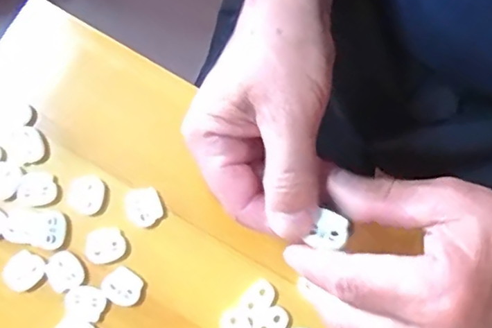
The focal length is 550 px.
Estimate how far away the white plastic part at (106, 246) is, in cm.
32.9
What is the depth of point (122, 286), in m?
0.325
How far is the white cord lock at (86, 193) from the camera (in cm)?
33.5
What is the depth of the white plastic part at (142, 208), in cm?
33.5
